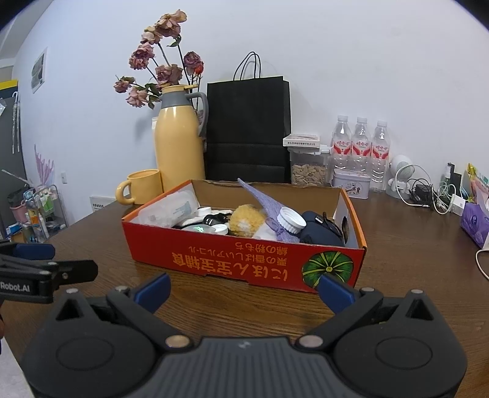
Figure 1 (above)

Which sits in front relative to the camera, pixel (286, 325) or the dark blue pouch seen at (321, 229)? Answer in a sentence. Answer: Depth-wise, of pixel (286, 325) and the dark blue pouch seen at (321, 229), the nearer is pixel (286, 325).
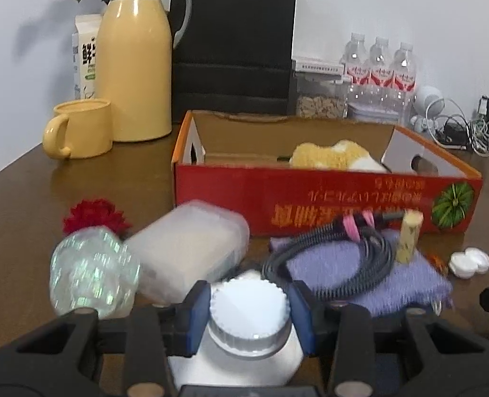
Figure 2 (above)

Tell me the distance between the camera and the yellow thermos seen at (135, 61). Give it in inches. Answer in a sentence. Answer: Looking through the camera, the yellow thermos seen at (135, 61) is about 20.9 inches away.
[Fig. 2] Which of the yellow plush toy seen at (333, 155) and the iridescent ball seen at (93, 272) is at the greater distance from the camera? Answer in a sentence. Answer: When the yellow plush toy seen at (333, 155) and the iridescent ball seen at (93, 272) are compared by camera distance, the farther is the yellow plush toy.
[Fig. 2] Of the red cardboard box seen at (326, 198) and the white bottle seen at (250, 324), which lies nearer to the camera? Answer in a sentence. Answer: Between the red cardboard box seen at (326, 198) and the white bottle seen at (250, 324), the lens is nearest to the white bottle.
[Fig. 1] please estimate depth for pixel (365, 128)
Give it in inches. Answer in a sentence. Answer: The image puts pixel (365, 128) at a depth of 22.9 inches.
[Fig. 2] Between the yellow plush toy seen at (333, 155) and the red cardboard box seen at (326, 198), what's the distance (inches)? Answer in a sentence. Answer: The real-world distance between the yellow plush toy seen at (333, 155) and the red cardboard box seen at (326, 198) is approximately 4.4 inches.
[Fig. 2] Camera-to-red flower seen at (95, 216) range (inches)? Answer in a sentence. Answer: The red flower seen at (95, 216) sits 11.5 inches from the camera.
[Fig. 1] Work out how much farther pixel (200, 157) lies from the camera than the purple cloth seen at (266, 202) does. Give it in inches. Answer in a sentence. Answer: Seen from the camera, pixel (200, 157) lies further off than the purple cloth seen at (266, 202) by about 11.6 inches.
